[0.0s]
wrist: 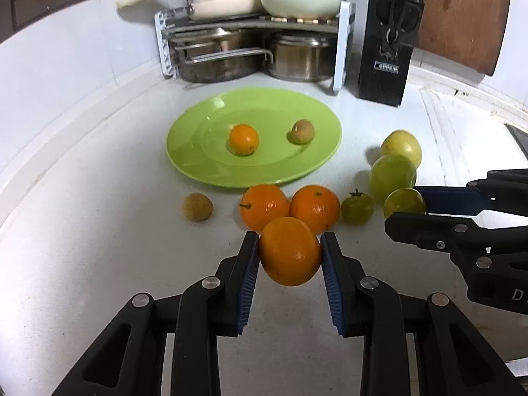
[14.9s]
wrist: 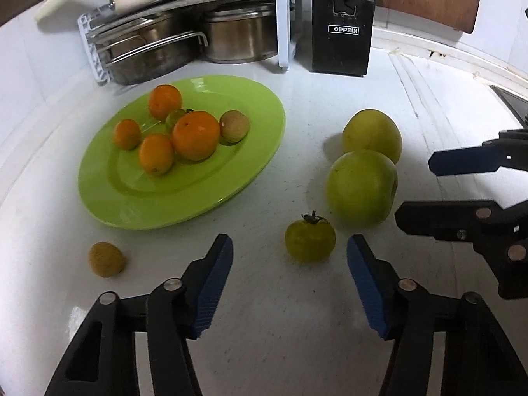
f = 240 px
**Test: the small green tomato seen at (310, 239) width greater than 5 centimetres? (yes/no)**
no

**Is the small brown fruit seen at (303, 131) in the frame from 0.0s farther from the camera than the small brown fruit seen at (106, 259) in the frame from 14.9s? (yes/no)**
yes

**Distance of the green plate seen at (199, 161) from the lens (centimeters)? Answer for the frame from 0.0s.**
~24.7 centimetres

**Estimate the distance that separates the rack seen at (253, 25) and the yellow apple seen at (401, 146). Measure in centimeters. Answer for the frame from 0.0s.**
~31.2 centimetres

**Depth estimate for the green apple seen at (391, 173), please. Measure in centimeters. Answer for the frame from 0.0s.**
~20.0 centimetres

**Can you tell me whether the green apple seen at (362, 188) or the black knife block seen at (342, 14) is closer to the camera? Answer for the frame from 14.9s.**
the green apple

